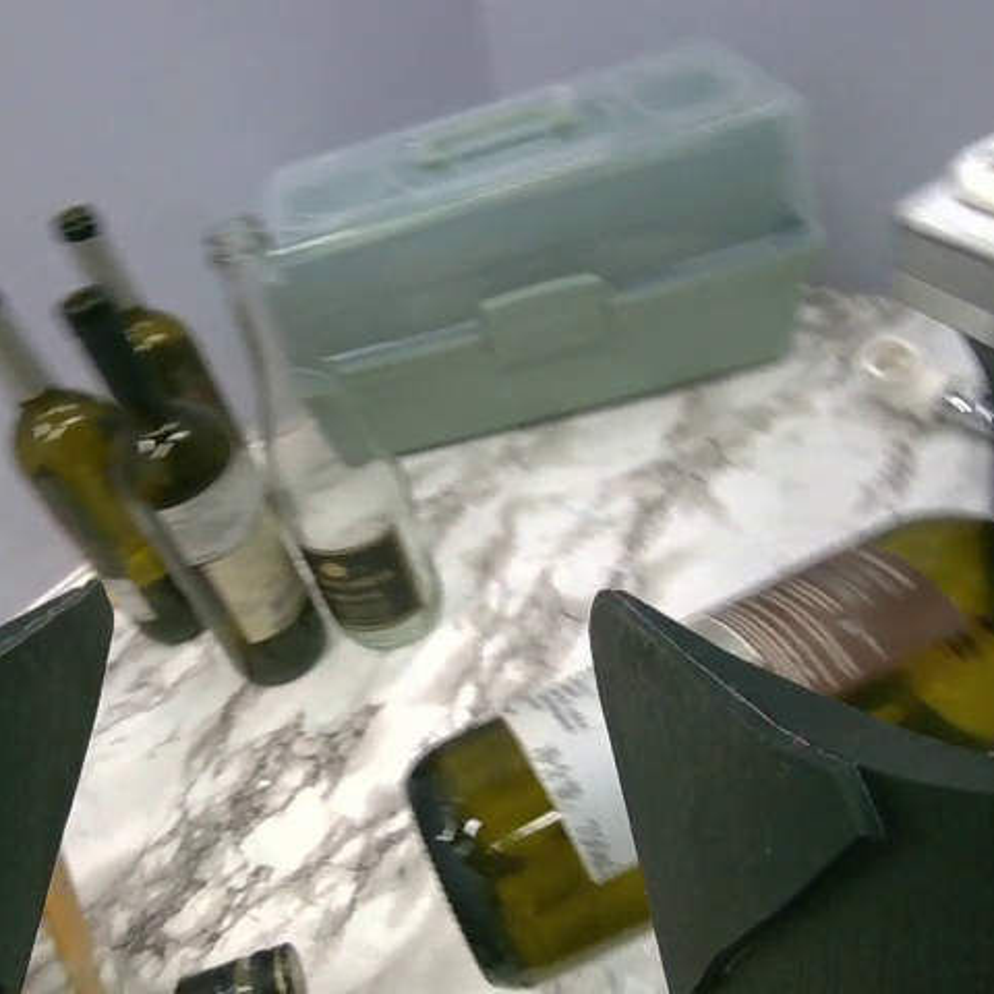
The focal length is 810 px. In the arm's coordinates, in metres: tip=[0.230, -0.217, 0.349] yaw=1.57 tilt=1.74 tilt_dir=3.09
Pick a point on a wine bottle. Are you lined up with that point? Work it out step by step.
Wine bottle: pixel (901, 626)
Where the gripper would land if it went straight down: (474, 889)
Error right in the image ≈ 0.129 m
Error up in the image ≈ 0.047 m
Image right, in the arm's axes = (cos(yaw), sin(yaw)) = (cos(1.57), sin(1.57)) = (0.001, 1.000)
Image up, in the arm's axes = (-sin(yaw), cos(yaw)) = (-1.000, 0.001)
Move = error right × image right + error up × image up = 0.129 × (0.001, 1.000) + 0.047 × (-1.000, 0.001) = (-0.047, 0.129) m
New position = tip + move = (0.230, -0.217) + (-0.047, 0.129) = (0.183, -0.088) m
Length of the move = √((-0.047)² + 0.129²) = 0.137 m
Lined up (within 0.02 m)? 0.137 ≥ 0.02, so no
